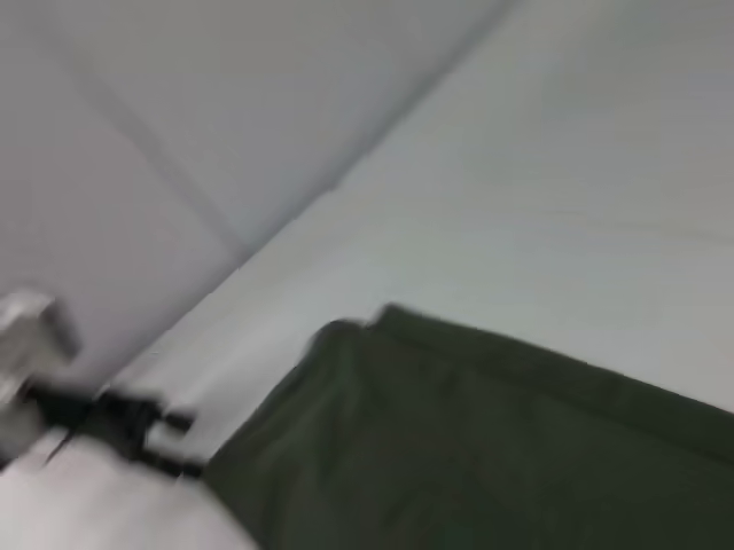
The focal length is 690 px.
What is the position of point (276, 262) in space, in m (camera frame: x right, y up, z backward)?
(-0.122, 0.017, -0.872)

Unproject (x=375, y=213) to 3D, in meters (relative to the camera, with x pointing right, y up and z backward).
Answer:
(0.002, 0.074, -0.814)

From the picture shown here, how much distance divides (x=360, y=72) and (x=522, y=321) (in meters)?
0.574

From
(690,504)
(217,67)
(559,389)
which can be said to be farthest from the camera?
(217,67)

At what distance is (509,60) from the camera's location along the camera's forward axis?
36.43 inches

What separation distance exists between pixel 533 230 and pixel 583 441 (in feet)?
0.777

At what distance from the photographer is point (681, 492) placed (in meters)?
0.354

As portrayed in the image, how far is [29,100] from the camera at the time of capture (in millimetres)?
780

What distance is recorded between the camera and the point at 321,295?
0.739 meters

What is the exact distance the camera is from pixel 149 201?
34.29 inches

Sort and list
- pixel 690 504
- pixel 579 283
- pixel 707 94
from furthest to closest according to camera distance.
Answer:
pixel 707 94
pixel 579 283
pixel 690 504

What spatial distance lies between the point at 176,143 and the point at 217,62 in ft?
0.375

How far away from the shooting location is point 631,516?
35.9 centimetres

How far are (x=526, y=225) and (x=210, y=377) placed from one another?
36.4 centimetres

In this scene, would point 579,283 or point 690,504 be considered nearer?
point 690,504

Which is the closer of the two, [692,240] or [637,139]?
[692,240]

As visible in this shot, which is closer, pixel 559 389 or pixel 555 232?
pixel 559 389

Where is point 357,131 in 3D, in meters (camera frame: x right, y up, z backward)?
(-0.024, 0.209, -0.994)

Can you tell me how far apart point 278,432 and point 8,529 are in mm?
351

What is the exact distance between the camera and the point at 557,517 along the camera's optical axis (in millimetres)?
381

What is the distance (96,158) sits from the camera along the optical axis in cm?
82.9

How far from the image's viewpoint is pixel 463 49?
3.456 ft

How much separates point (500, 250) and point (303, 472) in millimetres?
251
